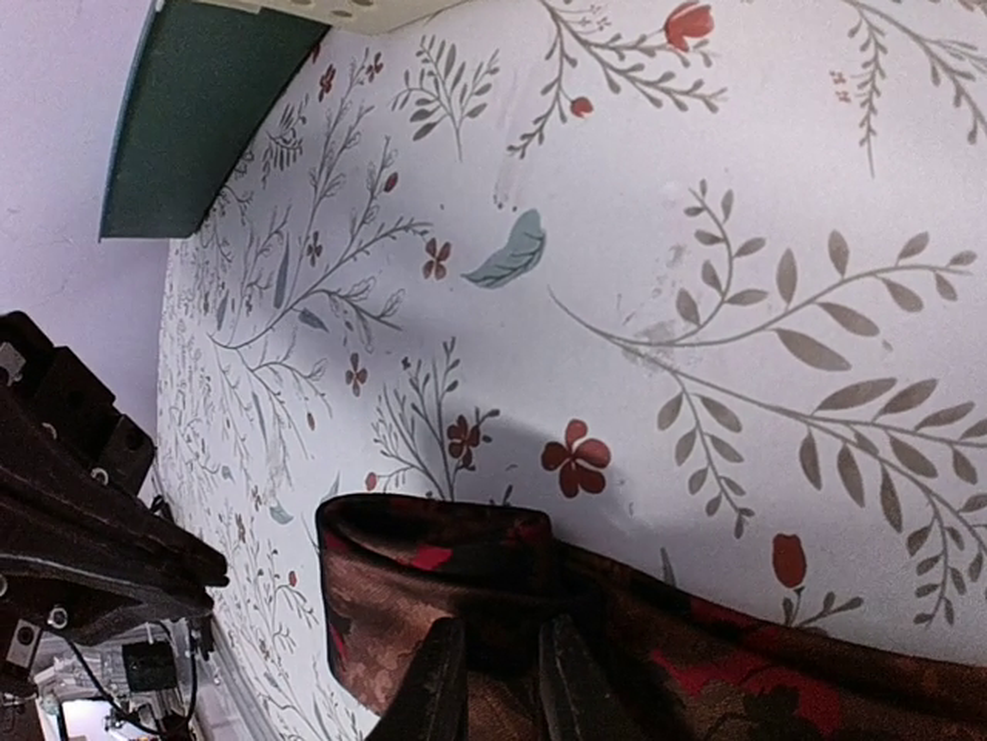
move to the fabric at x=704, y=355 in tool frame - right by 1.4 inches, up by 2.0 inches and forward by 0.7 inches
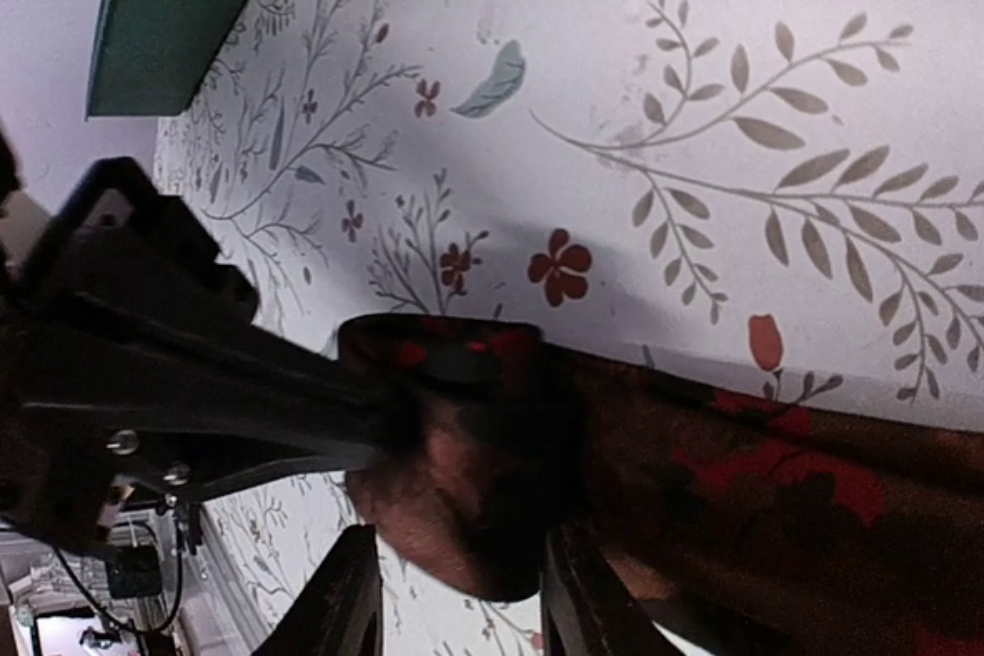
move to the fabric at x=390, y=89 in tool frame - left by 0.8 inches, up by 2.4 inches and forward by 4.7 inches
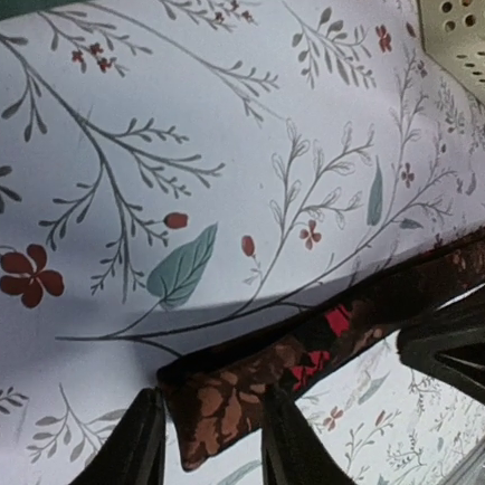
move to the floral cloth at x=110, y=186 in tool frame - left by 1.2 inches, up by 1.8 inches and forward by 1.6 inches
